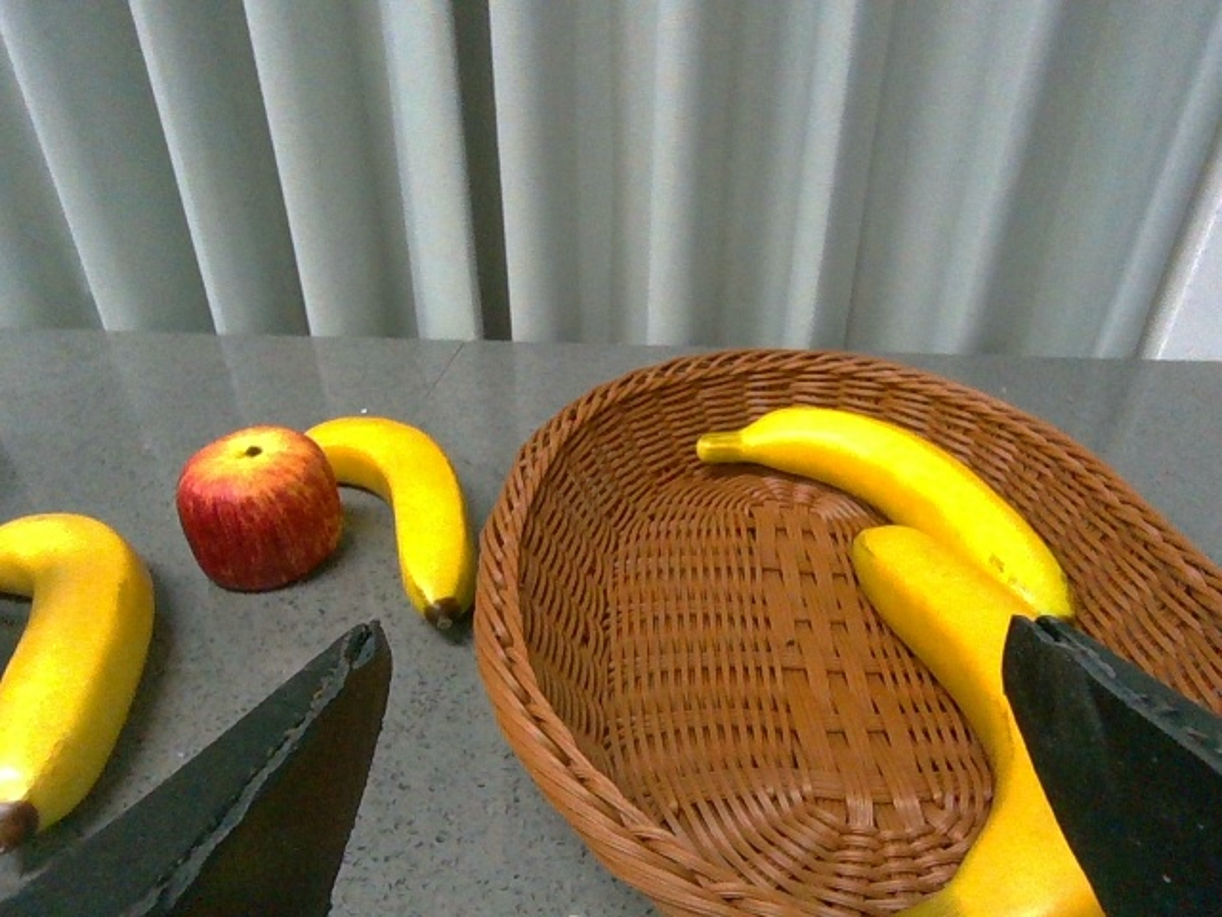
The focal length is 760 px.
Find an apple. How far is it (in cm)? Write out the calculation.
Pixel: (260, 514)
Edges: (229, 434), (291, 580)
Apparent size = √((291 - 229)² + (580 - 434)²) = 159 px
Actual size ≈ 7.5 cm
Distance from the camera = focal length × actual size / apparent size = 760 × 7.5 / 159 = 35.8 cm
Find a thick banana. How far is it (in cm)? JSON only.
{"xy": [875, 459], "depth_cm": 36.8}
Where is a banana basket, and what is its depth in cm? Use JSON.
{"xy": [701, 688], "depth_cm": 28.4}
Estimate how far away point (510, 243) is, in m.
0.601
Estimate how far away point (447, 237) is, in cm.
60.2
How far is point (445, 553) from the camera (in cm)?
32.0
